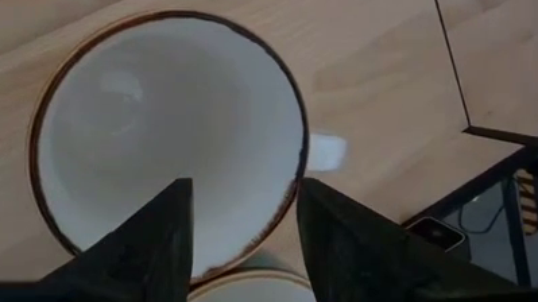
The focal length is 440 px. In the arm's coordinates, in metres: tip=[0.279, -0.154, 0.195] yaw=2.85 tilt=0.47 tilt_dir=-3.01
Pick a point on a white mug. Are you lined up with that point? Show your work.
White mug: pixel (134, 97)
Spot straight below the gripper: (112, 116)
Gap right in the picture: about 0.013 m
Gap up in the picture: about 0.010 m
Picture right, in the arm's axes = (cos(yaw), sin(yaw)) = (cos(2.85), sin(2.85)) = (-0.958, 0.287)
Picture up, in the arm's axes = (-sin(yaw), cos(yaw)) = (-0.287, -0.958)
Move = gap right * picture right + gap up * picture up = 0.013 * (-0.958, 0.287) + 0.010 * (-0.287, -0.958) = (-0.015, -0.006) m
Target = tip + move = (0.279, -0.154) + (-0.015, -0.006) = (0.264, -0.160) m
Distance to move = sqrt((-0.015)^2 + (-0.006)^2) = 0.016 m
Lined up (within 0.02 m)? 0.016 < 0.02, so yes
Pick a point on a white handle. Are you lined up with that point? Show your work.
White handle: pixel (329, 147)
Spot straight below the gripper: (112, 116)
Gap right in the picture: about 0.150 m
Gap up in the picture: about -0.031 m
Picture right, in the arm's axes = (cos(yaw), sin(yaw)) = (cos(2.85), sin(2.85)) = (-0.958, 0.287)
Picture up, in the arm's axes = (-sin(yaw), cos(yaw)) = (-0.287, -0.958)
Move = gap right * picture right + gap up * picture up = 0.150 * (-0.958, 0.287) + (-0.031) * (-0.287, -0.958) = (-0.135, 0.073) m
Target = tip + move = (0.279, -0.154) + (-0.135, 0.073) = (0.144, -0.081) m
Distance to move = sqrt((-0.135)^2 + 0.073^2) = 0.153 m
Lined up (within 0.02 m)? 0.153 >= 0.02, so no
